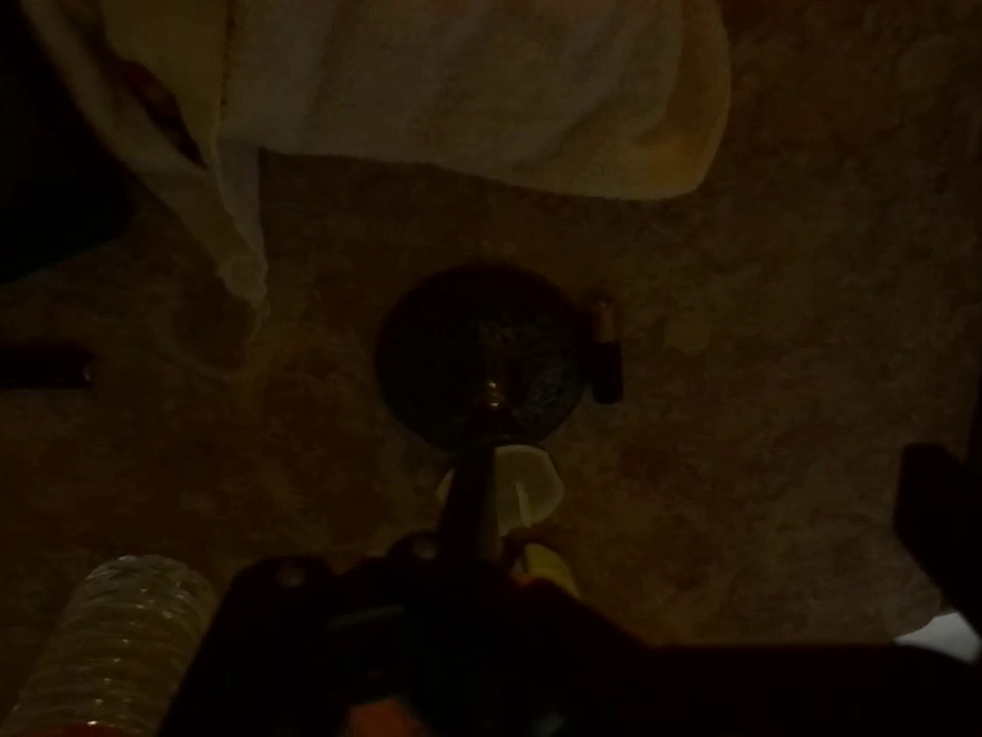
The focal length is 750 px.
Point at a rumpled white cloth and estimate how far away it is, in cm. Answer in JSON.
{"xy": [476, 102], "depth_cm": 25.5}
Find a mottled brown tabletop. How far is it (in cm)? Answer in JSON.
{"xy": [772, 307], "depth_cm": 34.5}
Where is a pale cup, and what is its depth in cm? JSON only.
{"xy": [532, 487], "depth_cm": 25.6}
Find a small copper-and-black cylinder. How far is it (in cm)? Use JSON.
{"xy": [605, 353], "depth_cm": 32.9}
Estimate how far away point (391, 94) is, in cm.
24.4
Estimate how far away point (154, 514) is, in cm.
34.7
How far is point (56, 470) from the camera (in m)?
0.329
